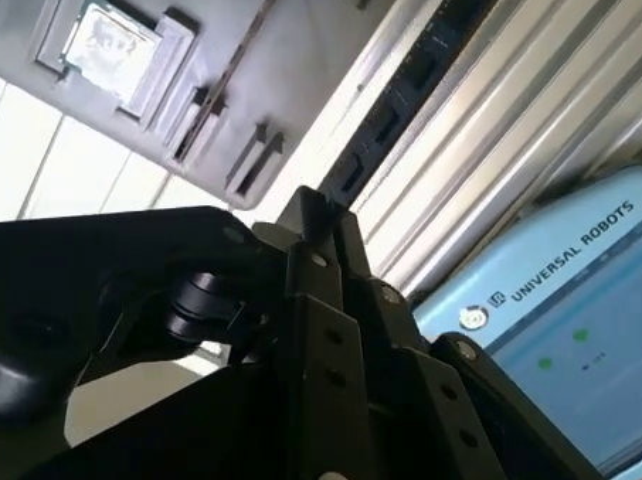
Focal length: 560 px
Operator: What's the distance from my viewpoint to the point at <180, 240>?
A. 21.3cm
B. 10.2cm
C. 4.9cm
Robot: B. 10.2cm
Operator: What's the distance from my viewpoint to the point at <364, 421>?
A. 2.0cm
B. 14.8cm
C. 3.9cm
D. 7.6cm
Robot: D. 7.6cm
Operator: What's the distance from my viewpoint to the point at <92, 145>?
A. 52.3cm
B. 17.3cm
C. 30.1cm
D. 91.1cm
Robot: C. 30.1cm
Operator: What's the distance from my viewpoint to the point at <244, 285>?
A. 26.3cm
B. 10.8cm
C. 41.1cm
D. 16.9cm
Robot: B. 10.8cm
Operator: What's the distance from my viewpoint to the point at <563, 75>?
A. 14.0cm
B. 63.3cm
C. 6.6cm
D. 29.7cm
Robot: D. 29.7cm
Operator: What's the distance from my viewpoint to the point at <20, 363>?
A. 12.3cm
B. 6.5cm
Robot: B. 6.5cm
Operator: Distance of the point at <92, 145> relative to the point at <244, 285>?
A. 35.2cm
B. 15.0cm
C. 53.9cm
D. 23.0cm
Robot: D. 23.0cm
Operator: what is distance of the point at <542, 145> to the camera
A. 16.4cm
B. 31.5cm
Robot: B. 31.5cm
